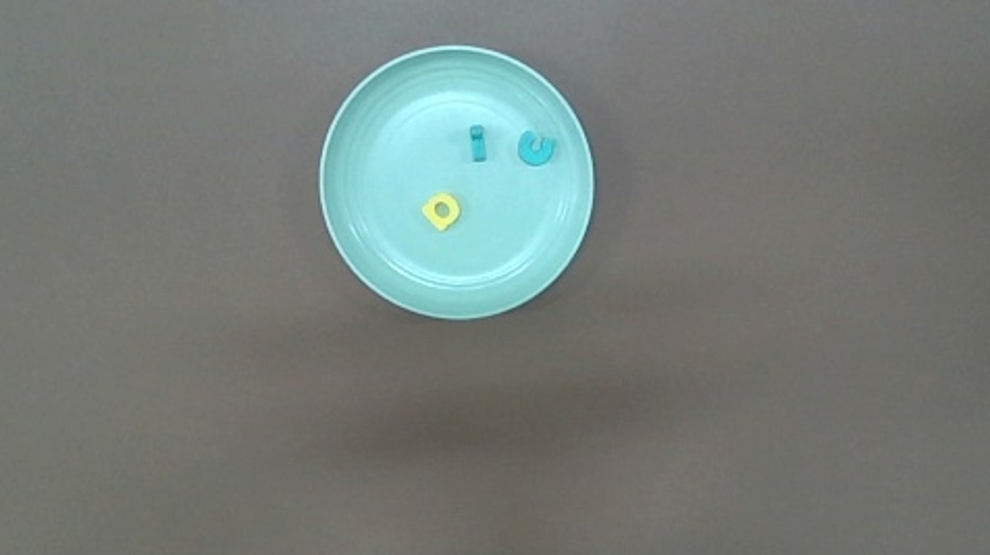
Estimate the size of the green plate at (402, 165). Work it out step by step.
Actual size ≈ 19.7 cm
Opposite edges: (457, 46), (457, 319)
Size in the image = 319 - 46 = 273 px
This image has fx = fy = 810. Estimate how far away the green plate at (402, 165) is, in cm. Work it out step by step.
Distance from the camera = focal length · actual size / size in the image = 810 · 19.7 / 273 = 58.5 cm
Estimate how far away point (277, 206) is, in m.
0.61
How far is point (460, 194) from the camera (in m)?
0.60
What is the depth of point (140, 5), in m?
0.57
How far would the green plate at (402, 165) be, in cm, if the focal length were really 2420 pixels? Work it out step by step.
Distance from the camera = focal length · actual size / size in the image = 2420 · 19.7 / 273 = 174.6 cm
